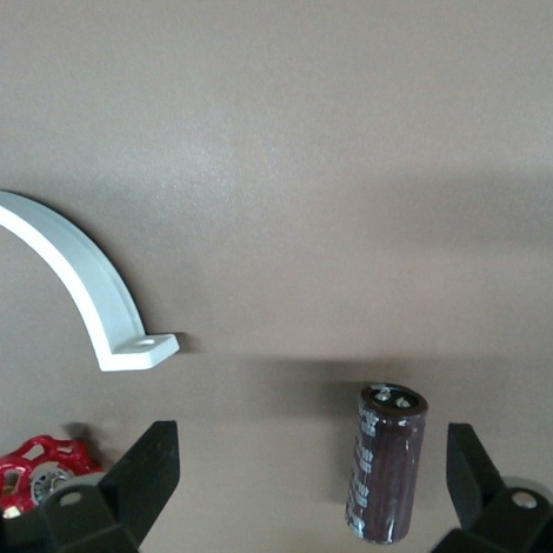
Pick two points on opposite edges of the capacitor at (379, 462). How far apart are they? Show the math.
Real size ~ 2.7 cm
Endpoints: (354, 459), (418, 468)
Size in pixels = sqrt((418 - 354)**2 + (468 - 459)**2) = 65 px
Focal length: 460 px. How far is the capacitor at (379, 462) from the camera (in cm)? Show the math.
Distance = focal length * real size / size in pixels = 460 * 2.7 / 65 = 19.1 cm
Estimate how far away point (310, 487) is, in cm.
22.5
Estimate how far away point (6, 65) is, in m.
0.200
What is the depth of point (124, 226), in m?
0.208
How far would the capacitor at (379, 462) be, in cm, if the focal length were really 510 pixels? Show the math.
Distance = focal length * real size / size in pixels = 510 * 2.7 / 65 = 21.2 cm
